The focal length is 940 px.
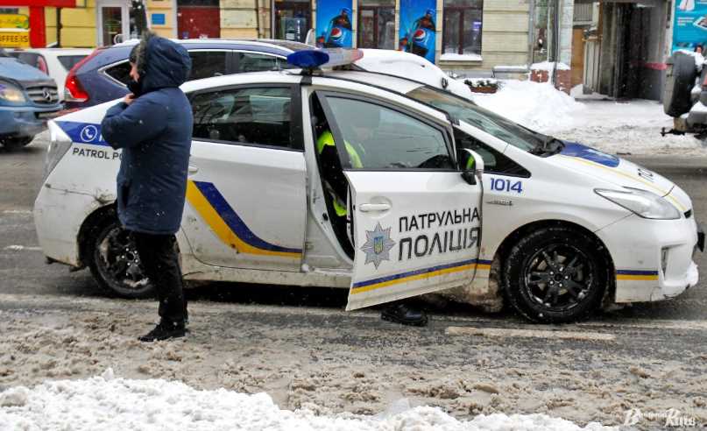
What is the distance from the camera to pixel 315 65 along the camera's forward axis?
595 centimetres

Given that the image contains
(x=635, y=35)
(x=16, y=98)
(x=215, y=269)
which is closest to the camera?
(x=215, y=269)

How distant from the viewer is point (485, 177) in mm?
5770

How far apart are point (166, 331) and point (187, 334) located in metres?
0.17

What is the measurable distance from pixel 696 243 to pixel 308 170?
2523 millimetres

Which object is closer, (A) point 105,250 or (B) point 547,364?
(B) point 547,364

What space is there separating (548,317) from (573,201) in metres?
0.74

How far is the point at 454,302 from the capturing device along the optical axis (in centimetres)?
635

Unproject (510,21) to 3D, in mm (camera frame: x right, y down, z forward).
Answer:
(4086, -5056, 24359)

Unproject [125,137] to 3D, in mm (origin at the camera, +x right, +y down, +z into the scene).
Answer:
(-1211, -417, 4973)

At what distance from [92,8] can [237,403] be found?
22.4 meters

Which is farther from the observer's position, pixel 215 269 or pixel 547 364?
pixel 215 269

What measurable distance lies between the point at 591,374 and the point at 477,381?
655 millimetres

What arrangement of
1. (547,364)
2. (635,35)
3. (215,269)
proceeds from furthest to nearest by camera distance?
(635,35) → (215,269) → (547,364)

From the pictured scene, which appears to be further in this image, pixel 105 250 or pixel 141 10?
pixel 141 10

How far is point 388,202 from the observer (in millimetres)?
5391

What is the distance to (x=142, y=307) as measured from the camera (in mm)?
6172

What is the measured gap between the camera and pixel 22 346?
16.9 ft

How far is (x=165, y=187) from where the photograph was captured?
202 inches

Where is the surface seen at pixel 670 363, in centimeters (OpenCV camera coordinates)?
(174, 81, 514)

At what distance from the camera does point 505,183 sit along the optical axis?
5750mm

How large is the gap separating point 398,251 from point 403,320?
2.10 feet

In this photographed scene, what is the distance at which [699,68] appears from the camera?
1248 centimetres
